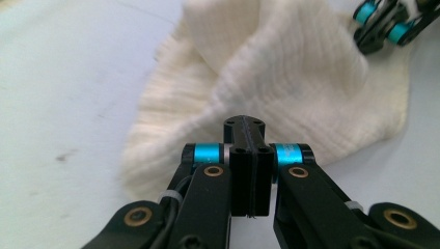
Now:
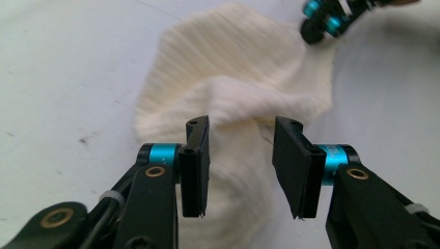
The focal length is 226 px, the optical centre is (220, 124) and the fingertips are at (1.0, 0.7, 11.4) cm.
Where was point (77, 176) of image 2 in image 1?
[50, 198]
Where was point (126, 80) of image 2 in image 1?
[111, 92]
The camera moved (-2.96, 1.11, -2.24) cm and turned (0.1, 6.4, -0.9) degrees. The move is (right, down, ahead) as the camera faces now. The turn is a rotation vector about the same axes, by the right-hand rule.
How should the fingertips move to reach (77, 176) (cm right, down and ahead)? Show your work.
Same point in image 1: (50, 198)
Lens distortion: small
Corrected for the turn = (50, 198) rotated by (-0.1, -6.4, 0.9) degrees = (5, 203)
Parallax in x = 5 - 77 = -72 px
Pixels from centre = 5 - 220 = -215 px
Depth = (focal length × move right - pixels from centre × move ahead) / parallax = (226 × (-2.96) - (-215) × (-2.24)) / (-72) = (-668.96 - 481.6) / (-72) = -1150.56 / (-72) = 16.0 cm
Right of the camera = (x - centre x) × depth / focal length = (77 - 220) × 16.0 / 226 = -10.1 cm
Down from the camera = (y - centre y) × depth / focal length = (176 - 124) × 16.0 / 226 = 3.7 cm
Offset = (right, down, depth) - fingertips = (-10.1, 3.7, 16.0) - (1.0, 0.7, 11.4) = (-11.1, 3.0, 4.6) cm
Would closing now pinch that exact spot? no
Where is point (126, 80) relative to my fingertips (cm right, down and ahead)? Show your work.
Same point in image 1: (111, 92)
Lens distortion: small
Corrected for the turn = (111, 92) rotated by (-0.1, -6.4, 0.9) degrees = (79, 88)
Parallax in x = 79 - 126 = -47 px
Pixels from centre = 79 - 220 = -141 px
Depth = (focal length × move right - pixels from centre × move ahead) / parallax = (226 × (-2.96) - (-141) × (-2.24)) / (-47) = (-668.96 - 315.84) / (-47) = -984.8 / (-47) = 21.0 cm
Right of the camera = (x - centre x) × depth / focal length = (126 - 220) × 21.0 / 226 = -8.7 cm
Down from the camera = (y - centre y) × depth / focal length = (80 - 124) × 21.0 / 226 = -4.1 cm
Offset = (right, down, depth) - fingertips = (-8.7, -4.1, 21.0) - (1.0, 0.7, 11.4) = (-9.7, -4.8, 9.6) cm
Would closing now pinch that exact spot? no
